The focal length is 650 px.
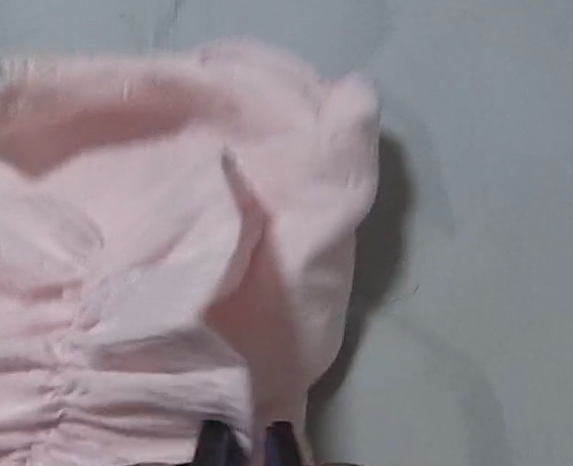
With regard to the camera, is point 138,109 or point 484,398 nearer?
point 484,398

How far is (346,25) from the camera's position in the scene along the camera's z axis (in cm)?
31.9

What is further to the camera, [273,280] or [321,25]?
[321,25]

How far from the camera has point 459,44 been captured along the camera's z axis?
0.970 ft

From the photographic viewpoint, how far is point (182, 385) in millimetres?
148

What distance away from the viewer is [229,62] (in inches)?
10.25

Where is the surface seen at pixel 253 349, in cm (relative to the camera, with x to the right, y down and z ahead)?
(-0.8, 2.9, 16.5)

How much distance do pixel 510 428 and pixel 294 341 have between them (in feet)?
0.264

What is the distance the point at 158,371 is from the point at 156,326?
11 mm

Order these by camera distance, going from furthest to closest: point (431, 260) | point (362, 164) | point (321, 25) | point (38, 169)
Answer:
point (321, 25) → point (38, 169) → point (431, 260) → point (362, 164)

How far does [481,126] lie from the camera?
266 millimetres

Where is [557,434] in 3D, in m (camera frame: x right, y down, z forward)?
(0.087, 0.063, 0.193)

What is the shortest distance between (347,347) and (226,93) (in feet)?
0.349

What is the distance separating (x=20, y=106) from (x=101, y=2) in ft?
0.508

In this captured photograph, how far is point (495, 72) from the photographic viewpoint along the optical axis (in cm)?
28.1

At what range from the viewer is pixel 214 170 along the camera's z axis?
0.181 metres

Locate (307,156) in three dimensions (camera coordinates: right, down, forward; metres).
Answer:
(0.006, -0.023, 0.201)

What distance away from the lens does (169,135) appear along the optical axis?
0.863 ft

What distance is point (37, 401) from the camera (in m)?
0.159

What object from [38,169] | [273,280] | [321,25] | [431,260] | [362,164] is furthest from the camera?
[321,25]

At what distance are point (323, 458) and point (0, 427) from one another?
0.334ft

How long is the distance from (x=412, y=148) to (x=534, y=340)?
0.309 ft
